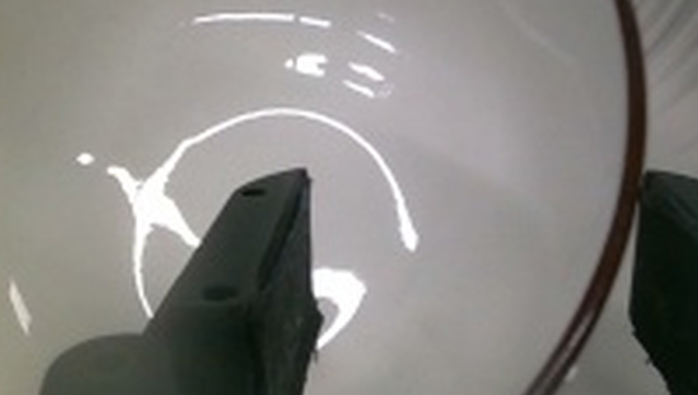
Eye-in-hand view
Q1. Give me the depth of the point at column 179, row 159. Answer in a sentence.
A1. The camera is 16.7 centimeters from the point at column 179, row 159.

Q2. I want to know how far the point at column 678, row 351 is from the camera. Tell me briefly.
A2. Around 8.8 centimeters.

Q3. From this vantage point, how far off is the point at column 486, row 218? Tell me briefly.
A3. 14.5 centimeters.

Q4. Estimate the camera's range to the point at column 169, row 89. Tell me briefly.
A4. Somewhere near 16.8 centimeters.

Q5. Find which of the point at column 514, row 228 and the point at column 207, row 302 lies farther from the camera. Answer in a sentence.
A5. The point at column 514, row 228 is the farther one.

